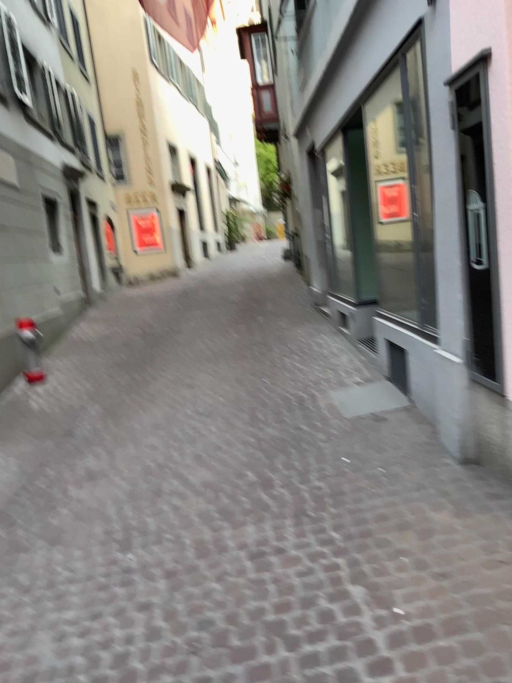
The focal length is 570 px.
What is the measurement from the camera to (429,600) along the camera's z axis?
85.9 inches

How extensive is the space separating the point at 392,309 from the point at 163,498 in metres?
2.59

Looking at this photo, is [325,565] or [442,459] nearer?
[325,565]

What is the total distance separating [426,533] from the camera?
8.53 feet

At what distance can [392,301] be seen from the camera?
4.93 m

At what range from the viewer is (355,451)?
362 centimetres

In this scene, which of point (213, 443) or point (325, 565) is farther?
point (213, 443)

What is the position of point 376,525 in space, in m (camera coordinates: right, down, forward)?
(0.58, 0.90, 2.75)

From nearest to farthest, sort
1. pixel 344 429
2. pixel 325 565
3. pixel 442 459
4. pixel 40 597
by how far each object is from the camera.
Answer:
pixel 325 565 < pixel 40 597 < pixel 442 459 < pixel 344 429

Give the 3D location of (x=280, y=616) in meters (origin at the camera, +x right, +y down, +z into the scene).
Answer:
(0.09, 1.10, 2.26)

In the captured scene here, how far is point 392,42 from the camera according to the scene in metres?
3.75

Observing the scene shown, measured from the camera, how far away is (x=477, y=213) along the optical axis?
274 cm

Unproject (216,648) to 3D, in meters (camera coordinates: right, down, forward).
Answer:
(-0.16, 1.18, 2.17)

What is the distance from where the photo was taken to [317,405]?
457cm

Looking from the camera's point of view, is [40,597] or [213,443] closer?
[40,597]

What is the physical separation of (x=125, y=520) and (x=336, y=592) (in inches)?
58.0

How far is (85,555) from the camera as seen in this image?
3.05 m

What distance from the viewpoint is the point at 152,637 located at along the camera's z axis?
7.53 feet

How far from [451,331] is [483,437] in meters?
0.59

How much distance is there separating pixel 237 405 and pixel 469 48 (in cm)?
321

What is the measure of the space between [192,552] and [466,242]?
209cm

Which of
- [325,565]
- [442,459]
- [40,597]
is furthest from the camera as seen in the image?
[442,459]

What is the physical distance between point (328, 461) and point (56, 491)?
1887 mm
